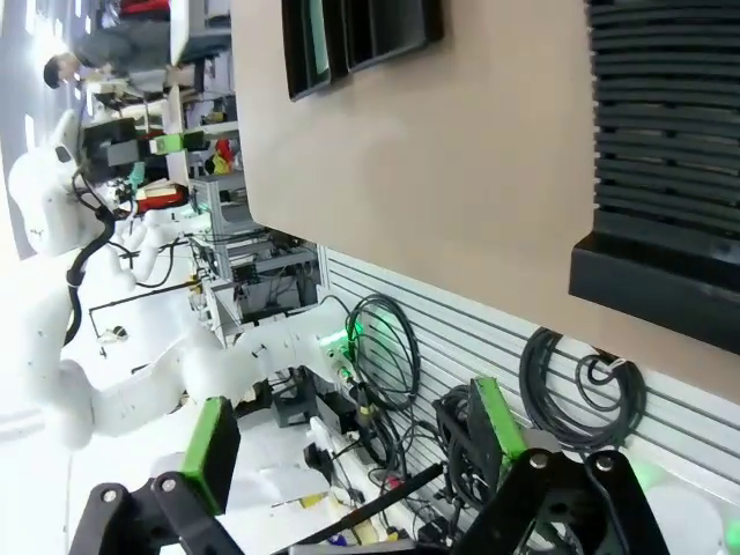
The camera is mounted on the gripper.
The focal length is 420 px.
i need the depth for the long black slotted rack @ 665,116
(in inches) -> ~6.8 in
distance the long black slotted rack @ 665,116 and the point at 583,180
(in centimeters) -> ~8.4 cm
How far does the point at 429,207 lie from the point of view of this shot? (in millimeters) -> ~407 mm
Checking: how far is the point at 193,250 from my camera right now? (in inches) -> ~103.9 in
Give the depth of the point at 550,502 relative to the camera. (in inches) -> ~3.4 in
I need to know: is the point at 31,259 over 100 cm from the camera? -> yes
